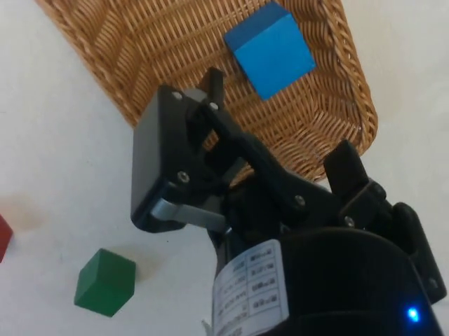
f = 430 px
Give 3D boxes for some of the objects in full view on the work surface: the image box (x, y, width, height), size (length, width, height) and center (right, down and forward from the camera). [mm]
green cube: [74, 248, 62, 69], [52, 49, 50], [-140, 133, 504] mm

